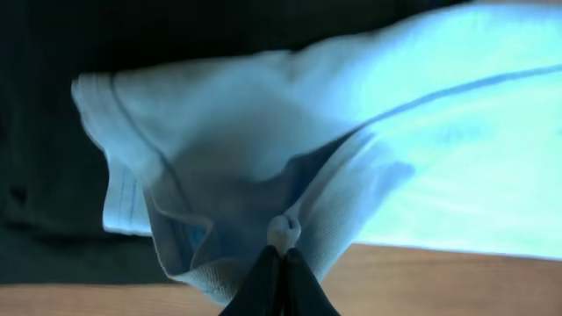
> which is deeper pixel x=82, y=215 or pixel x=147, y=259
pixel x=147, y=259
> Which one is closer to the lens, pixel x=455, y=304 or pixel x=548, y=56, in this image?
pixel x=548, y=56
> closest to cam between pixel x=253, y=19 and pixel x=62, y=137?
pixel x=253, y=19
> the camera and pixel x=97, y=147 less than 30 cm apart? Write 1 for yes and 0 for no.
1
